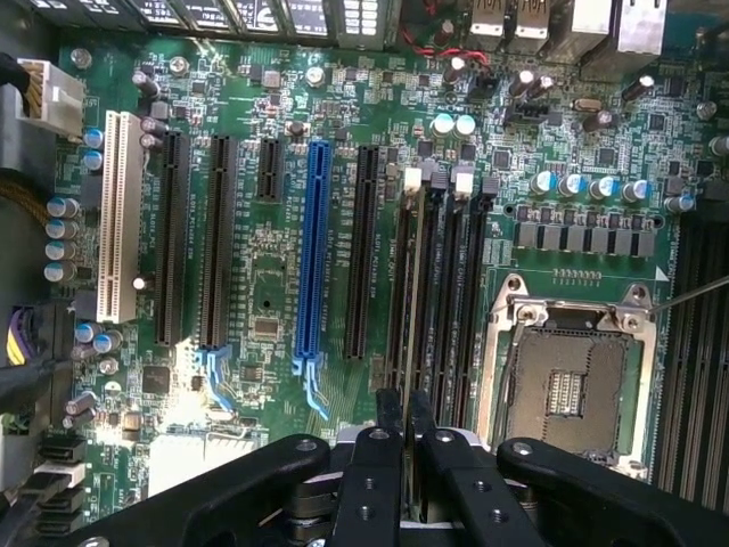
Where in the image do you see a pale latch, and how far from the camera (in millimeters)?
column 412, row 178, 175 mm

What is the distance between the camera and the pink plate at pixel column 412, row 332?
I can't answer that: there isn't a pink plate in the photo.

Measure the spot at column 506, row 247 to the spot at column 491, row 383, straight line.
Approx. 60 mm.

